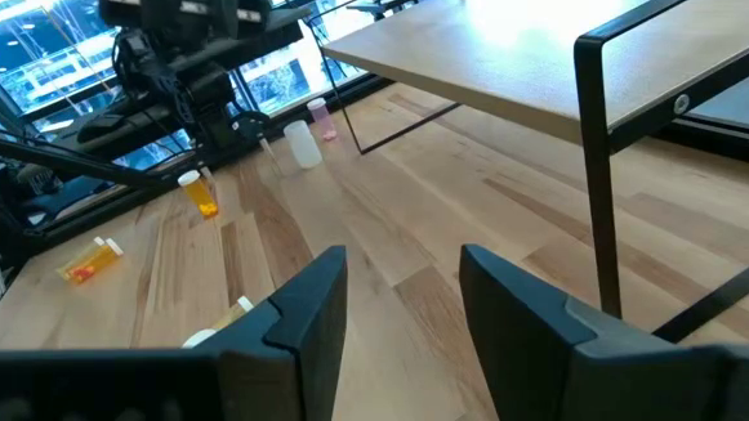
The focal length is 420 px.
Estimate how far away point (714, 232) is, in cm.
27.7
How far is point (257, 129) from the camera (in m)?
0.723
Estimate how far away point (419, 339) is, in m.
0.283
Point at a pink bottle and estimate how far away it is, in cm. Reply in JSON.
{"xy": [317, 107], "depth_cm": 65.9}
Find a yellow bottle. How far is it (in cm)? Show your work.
Location: (191, 182)
Edge pixels: (186, 173), (210, 217)
Span in pixels = √((210 − 186)² + (217 − 173)²) = 50 px
Physical span ≈ 6.6 cm
Depth = focal length × physical span ÷ span in pixels = 420 × 6.6 ÷ 50 = 55.4 cm
